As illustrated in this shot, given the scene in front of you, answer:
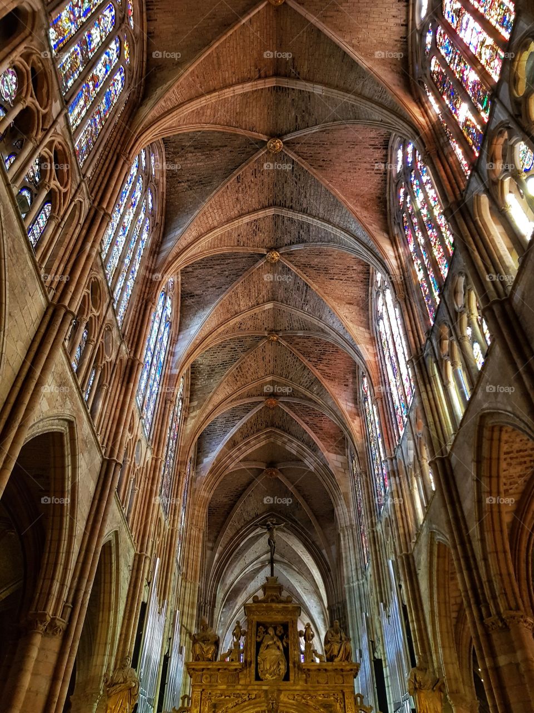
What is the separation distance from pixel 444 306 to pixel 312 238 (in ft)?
28.1

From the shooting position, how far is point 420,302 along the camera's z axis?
14867 mm

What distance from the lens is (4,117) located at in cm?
813

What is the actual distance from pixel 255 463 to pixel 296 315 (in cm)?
1158

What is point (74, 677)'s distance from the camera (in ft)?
47.5

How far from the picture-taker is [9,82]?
8539mm

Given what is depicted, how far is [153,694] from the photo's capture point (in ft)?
55.4

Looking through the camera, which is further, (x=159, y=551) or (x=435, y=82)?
(x=159, y=551)

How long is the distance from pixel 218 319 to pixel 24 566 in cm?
1284

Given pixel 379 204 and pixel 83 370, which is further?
pixel 379 204

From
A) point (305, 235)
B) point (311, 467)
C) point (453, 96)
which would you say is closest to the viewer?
point (453, 96)

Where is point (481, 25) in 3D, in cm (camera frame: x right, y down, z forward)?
(408, -630, 1070)

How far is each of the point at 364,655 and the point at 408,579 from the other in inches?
370

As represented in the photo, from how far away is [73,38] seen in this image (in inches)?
420

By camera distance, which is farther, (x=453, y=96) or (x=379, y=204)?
(x=379, y=204)

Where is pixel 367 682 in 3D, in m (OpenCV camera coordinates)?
(3.79, 12.27, 21.20)

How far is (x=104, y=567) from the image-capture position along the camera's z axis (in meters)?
13.4

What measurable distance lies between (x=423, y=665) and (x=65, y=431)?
29.0 ft

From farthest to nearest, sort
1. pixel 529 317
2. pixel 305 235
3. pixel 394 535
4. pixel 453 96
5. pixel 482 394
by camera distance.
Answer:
pixel 305 235, pixel 394 535, pixel 453 96, pixel 482 394, pixel 529 317

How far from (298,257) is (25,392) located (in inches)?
573

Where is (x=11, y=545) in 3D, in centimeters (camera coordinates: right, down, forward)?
(-580, 427, 1275)

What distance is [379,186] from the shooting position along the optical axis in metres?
18.2

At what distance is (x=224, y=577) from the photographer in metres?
33.9
